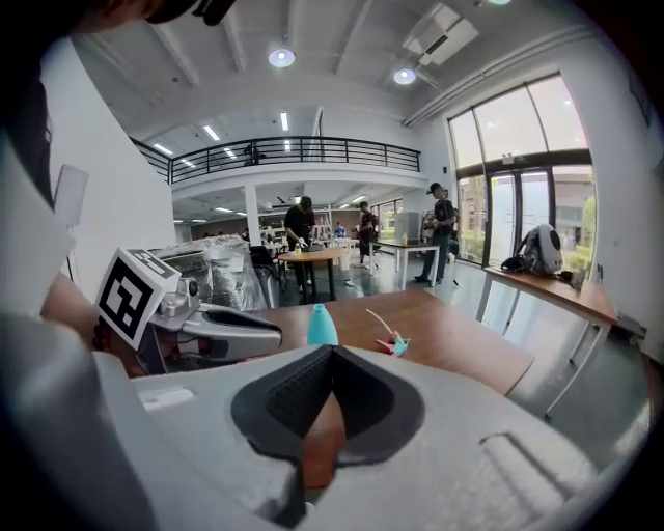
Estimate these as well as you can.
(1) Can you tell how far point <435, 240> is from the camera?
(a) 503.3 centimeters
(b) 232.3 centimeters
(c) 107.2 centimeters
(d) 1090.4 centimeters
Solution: (b)
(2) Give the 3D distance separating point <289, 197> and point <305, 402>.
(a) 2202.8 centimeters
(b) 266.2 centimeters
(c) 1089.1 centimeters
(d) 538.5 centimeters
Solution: (d)
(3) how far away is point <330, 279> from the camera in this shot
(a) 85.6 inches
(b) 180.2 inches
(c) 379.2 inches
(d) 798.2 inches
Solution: (a)
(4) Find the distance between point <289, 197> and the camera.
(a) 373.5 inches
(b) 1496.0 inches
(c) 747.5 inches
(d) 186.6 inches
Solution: (d)
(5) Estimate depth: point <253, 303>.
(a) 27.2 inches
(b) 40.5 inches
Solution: (b)
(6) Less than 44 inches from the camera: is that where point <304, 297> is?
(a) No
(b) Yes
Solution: (a)
